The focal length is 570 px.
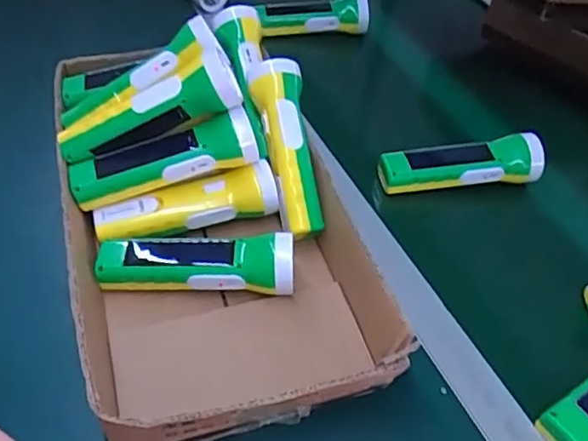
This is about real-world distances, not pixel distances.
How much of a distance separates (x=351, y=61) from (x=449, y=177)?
365 millimetres

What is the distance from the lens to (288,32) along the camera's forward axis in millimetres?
825

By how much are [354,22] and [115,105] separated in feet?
1.532

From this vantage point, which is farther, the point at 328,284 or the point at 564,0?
the point at 564,0

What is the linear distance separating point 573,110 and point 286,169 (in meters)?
0.611

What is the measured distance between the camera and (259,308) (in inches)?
19.39

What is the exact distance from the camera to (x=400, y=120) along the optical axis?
1019 mm

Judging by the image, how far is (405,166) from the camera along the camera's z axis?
60.0 cm

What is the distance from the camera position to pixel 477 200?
643 mm

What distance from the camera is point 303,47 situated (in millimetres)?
856

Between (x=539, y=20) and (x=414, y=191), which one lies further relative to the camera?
(x=539, y=20)

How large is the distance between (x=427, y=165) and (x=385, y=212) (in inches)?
2.78

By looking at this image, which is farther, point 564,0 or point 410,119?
point 410,119

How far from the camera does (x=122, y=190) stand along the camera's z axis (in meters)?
0.504

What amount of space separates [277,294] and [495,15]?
565mm

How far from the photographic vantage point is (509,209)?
0.663m

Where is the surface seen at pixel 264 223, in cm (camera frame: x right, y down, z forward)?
(-2.9, 0.3, 55.2)

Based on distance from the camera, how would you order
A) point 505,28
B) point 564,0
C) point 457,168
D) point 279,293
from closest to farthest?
1. point 279,293
2. point 457,168
3. point 564,0
4. point 505,28

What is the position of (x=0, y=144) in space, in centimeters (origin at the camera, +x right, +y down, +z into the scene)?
(-49.8, -12.9, 95.7)

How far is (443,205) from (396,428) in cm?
28.1

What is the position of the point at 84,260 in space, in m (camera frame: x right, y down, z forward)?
(-0.173, 0.033, 0.469)

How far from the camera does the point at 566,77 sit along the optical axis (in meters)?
0.865

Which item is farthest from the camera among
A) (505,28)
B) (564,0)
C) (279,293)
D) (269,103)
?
(505,28)
